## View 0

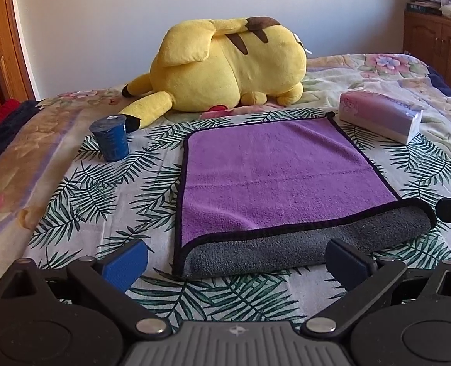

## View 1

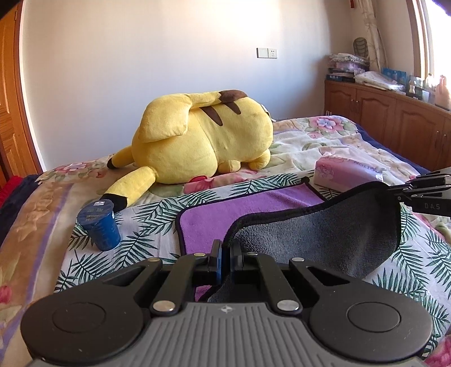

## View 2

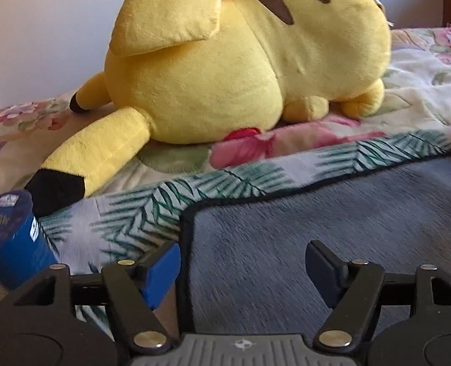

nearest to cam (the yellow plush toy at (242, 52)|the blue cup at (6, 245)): blue cup
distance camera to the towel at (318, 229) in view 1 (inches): 7.4
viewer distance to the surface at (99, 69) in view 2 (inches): 50.4
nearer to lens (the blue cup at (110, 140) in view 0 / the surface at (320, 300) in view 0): surface at (320, 300) in view 0
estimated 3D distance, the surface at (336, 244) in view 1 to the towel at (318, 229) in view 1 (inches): 1.1
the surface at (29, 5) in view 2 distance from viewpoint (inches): 40.4
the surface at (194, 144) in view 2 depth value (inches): 14.1
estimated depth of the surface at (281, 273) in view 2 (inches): 7.2
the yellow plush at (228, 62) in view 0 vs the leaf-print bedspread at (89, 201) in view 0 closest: leaf-print bedspread
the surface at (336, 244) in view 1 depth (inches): 7.5
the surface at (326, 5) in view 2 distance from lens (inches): 12.7
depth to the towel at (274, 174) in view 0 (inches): 15.6
